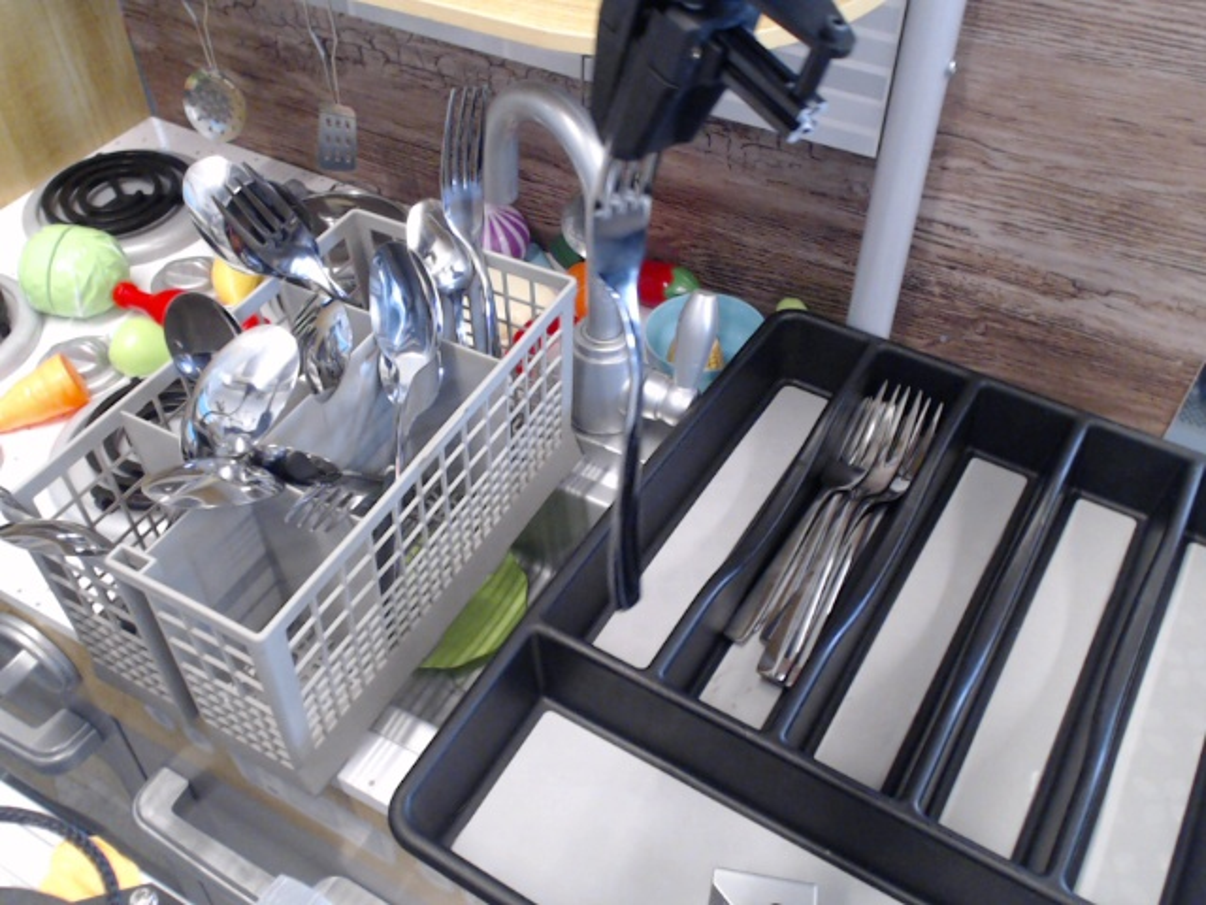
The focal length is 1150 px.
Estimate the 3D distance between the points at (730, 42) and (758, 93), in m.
0.016
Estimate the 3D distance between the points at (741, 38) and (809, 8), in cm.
2.4
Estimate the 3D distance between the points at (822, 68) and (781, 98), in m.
0.013
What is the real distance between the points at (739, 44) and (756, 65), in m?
0.009
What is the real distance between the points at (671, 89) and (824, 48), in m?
0.047
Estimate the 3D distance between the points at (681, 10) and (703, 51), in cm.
1.9
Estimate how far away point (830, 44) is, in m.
0.272
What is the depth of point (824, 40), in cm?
27.3
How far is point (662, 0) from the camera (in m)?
0.308
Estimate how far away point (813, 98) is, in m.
0.288
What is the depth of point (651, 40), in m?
0.320
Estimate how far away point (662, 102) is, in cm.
31.0
